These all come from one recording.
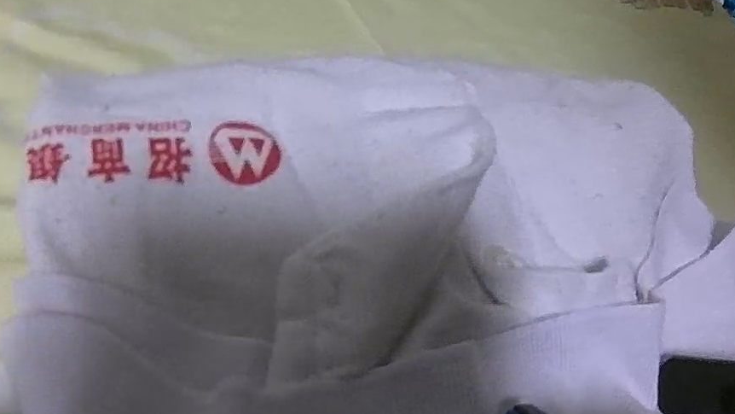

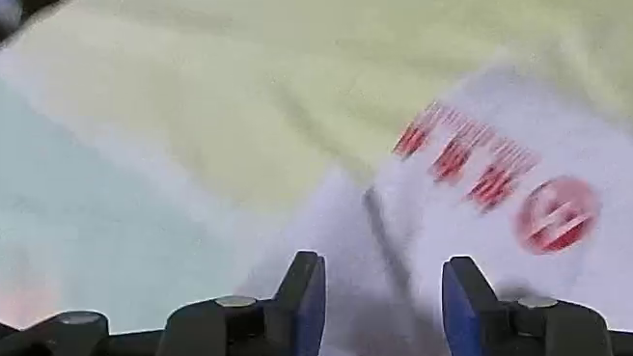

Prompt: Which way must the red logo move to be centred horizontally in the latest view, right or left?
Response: left

